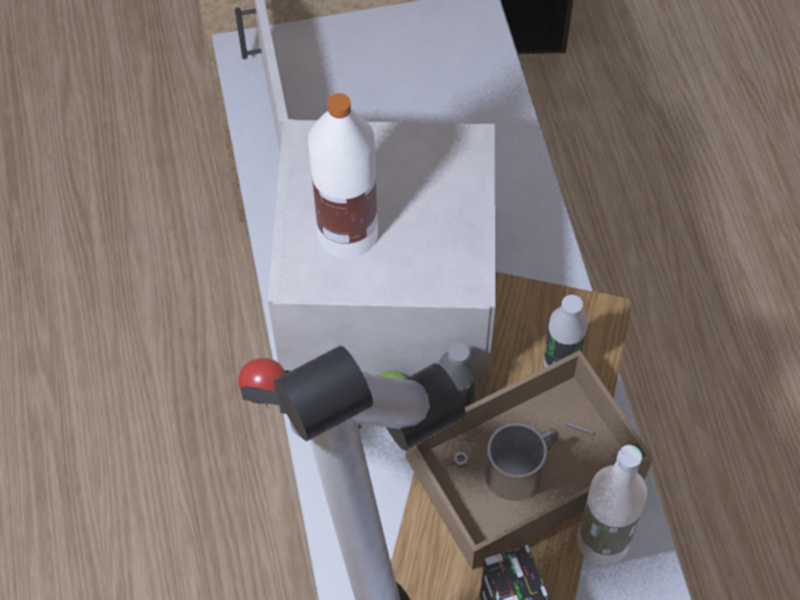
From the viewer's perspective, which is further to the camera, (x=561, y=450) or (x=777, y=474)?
(x=777, y=474)

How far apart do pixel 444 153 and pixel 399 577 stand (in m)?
0.632

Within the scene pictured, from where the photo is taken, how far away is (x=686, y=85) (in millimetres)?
3349

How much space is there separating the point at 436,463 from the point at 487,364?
170 millimetres

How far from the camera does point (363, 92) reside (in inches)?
101.50

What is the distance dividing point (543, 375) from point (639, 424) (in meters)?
0.761

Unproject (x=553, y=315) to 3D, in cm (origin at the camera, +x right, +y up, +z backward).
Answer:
(22.8, -2.3, -220.1)

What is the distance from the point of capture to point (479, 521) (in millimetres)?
2178

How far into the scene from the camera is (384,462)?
7.314 ft

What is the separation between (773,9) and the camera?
3460 mm

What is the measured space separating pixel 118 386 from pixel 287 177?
36.62 inches

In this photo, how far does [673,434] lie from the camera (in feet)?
9.575

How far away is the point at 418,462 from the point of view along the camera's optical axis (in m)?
2.160

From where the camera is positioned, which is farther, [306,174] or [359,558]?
[306,174]

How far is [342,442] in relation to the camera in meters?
1.603

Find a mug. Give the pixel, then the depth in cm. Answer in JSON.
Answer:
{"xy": [517, 460], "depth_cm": 222.2}

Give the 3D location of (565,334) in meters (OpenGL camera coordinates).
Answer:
(0.244, -0.051, -2.189)

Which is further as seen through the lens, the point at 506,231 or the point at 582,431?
the point at 506,231
